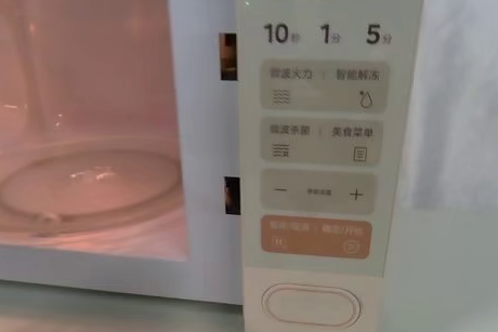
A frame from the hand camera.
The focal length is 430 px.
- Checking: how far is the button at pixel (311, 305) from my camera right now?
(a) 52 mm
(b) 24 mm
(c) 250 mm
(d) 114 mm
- c
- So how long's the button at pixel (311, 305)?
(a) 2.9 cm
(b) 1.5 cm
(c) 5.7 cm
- c
